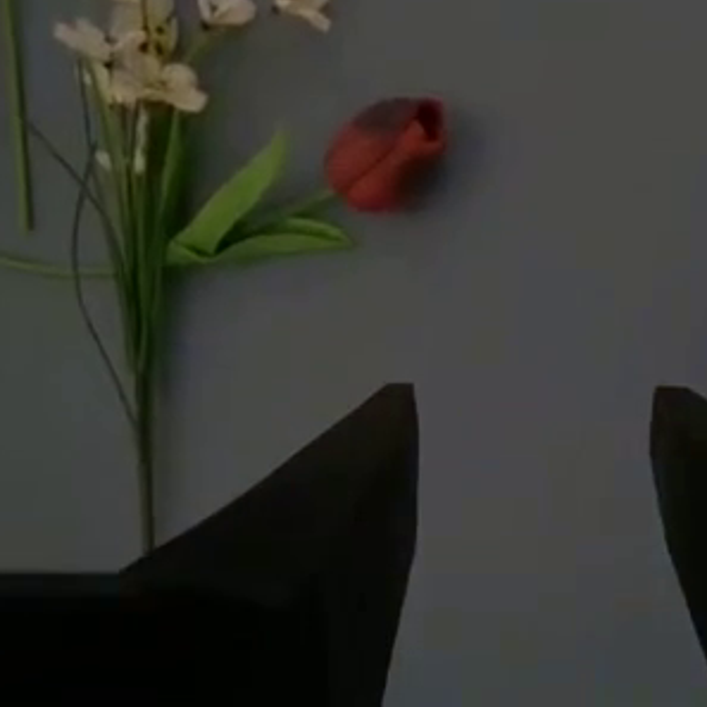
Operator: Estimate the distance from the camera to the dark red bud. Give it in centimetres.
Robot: It's roughly 25.7 cm from the lens.
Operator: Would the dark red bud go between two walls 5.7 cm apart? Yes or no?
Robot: yes
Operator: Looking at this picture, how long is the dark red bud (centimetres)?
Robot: close to 4.5 cm
